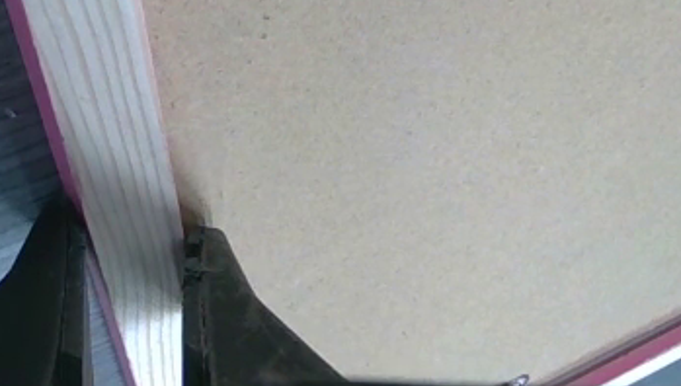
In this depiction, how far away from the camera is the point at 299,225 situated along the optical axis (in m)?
0.178

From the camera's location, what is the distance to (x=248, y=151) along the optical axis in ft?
0.507

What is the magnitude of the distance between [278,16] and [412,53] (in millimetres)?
33

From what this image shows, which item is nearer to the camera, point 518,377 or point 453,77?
point 453,77

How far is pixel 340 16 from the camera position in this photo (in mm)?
143

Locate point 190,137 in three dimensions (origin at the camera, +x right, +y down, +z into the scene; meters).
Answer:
(-0.026, -0.010, 0.144)

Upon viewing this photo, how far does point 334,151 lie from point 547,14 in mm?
49

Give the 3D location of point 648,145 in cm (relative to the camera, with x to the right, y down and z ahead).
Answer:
(7.6, -1.3, 23.3)

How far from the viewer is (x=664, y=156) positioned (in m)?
0.241

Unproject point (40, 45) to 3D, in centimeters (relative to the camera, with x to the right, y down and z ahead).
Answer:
(-4.1, -2.0, 10.9)

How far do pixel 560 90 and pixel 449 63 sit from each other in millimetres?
37

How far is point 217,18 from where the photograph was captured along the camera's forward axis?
0.129m

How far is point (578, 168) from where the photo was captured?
22.2cm

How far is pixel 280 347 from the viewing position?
90 mm

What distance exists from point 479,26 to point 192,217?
2.55 inches

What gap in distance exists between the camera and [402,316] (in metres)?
0.229

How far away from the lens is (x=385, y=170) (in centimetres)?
18.0

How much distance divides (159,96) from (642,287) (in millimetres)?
214

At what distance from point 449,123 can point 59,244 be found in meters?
0.090
